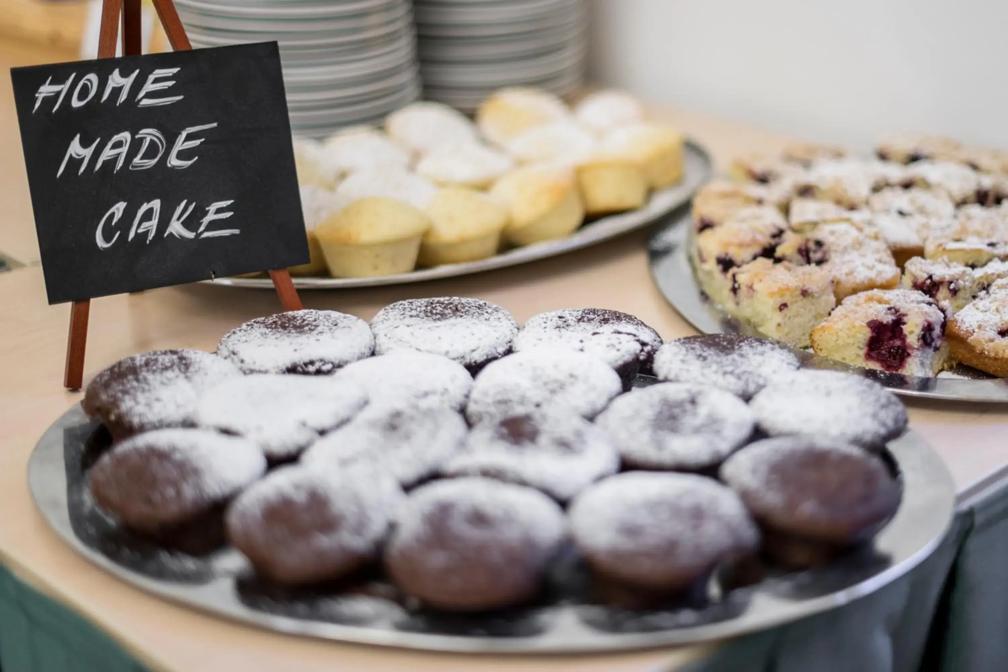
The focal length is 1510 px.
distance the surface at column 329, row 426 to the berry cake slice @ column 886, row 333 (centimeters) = 30.6
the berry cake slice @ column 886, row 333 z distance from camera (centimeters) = 79.7
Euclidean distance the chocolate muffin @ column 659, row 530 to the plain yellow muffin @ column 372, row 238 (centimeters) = 33.0
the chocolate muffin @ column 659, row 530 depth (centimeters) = 61.1
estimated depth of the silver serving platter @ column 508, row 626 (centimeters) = 59.8
